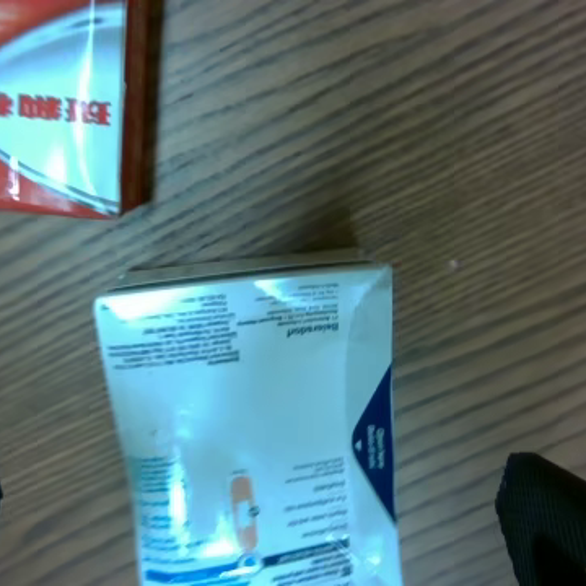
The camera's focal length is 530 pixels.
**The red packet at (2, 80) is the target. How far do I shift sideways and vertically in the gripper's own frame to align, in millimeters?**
62 left / 64 up

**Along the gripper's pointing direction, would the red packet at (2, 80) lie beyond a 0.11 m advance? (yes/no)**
No.

